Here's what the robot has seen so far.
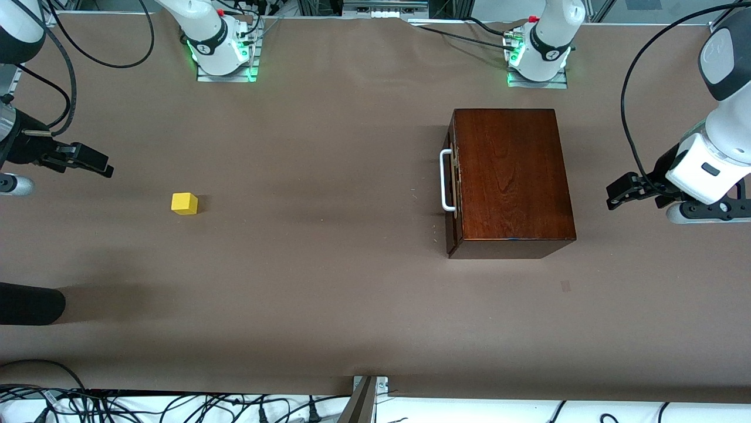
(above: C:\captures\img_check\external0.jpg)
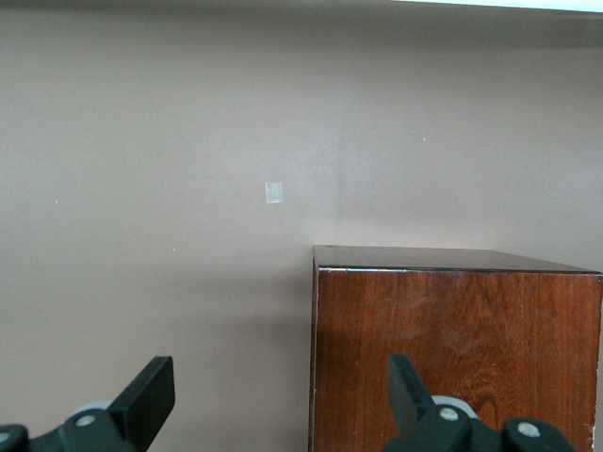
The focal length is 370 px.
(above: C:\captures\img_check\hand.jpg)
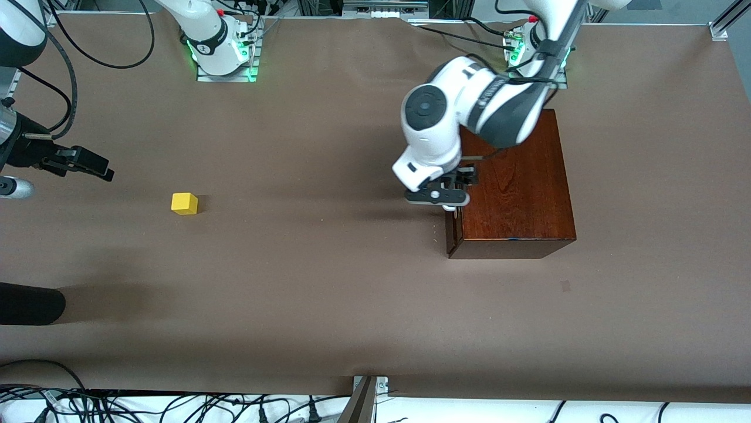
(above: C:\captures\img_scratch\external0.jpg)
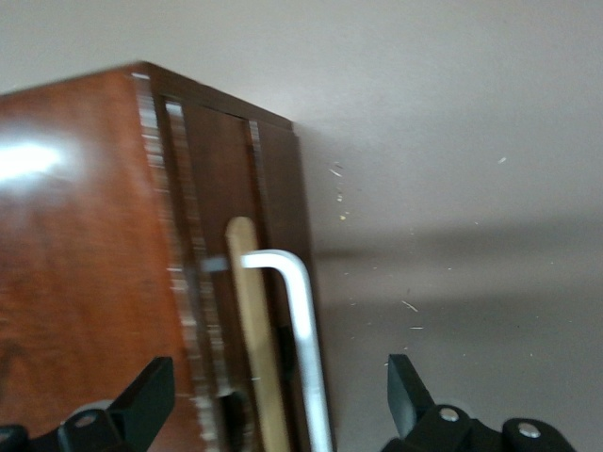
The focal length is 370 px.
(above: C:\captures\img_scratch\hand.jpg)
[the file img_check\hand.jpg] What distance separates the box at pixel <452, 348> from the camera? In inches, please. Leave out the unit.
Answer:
12.7
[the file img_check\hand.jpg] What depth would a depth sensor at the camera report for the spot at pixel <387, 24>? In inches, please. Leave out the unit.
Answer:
20.4
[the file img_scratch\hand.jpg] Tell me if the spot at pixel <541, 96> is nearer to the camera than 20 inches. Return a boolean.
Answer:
True
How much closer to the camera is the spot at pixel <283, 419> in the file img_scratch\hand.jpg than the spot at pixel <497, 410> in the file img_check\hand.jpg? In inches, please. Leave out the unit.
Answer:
4.1
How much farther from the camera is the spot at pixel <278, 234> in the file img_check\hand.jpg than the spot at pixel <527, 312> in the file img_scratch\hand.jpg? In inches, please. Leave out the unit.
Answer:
8.3
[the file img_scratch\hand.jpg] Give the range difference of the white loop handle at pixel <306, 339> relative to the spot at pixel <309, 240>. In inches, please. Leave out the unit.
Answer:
-6.0
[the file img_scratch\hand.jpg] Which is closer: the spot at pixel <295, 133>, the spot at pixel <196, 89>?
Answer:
spot at pixel <196, 89>
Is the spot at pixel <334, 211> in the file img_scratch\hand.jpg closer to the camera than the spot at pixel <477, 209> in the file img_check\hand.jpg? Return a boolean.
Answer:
True
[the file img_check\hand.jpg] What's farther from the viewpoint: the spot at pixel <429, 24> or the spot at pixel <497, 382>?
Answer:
spot at pixel <429, 24>
